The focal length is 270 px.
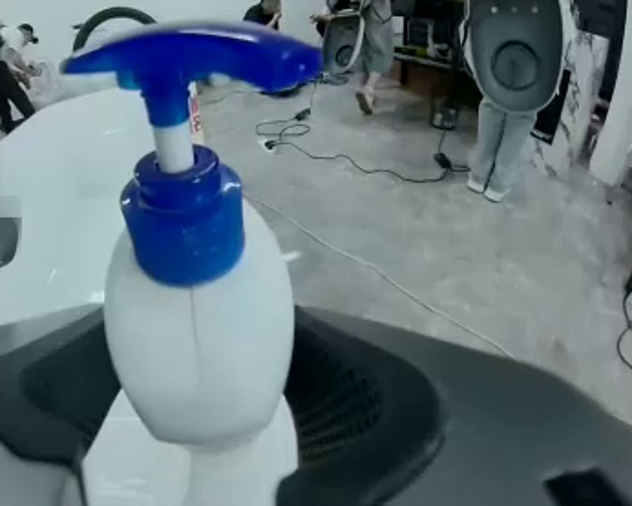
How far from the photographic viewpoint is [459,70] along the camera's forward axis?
1.776 meters

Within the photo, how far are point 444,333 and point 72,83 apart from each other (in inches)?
158.99

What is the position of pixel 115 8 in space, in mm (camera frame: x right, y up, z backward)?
(-342, 453, -285)

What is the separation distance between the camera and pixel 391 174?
58.70 inches

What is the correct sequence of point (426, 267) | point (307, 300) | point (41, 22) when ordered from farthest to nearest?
point (41, 22) > point (426, 267) > point (307, 300)

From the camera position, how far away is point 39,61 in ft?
5.366

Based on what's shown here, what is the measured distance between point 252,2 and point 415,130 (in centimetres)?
277.5

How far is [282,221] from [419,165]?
883 mm

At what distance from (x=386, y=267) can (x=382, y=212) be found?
1.003ft

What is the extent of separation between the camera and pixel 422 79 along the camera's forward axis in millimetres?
2383

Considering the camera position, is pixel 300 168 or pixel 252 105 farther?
pixel 252 105

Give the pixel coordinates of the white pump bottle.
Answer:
(196, 326)

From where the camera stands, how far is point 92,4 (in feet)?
5.279

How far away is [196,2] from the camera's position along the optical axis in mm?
2248

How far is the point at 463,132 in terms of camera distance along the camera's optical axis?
1.878 m

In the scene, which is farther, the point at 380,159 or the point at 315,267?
the point at 380,159

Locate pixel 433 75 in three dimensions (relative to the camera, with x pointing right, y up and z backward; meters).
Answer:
(1.175, 1.474, -2.249)

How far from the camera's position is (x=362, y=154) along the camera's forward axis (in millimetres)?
1631
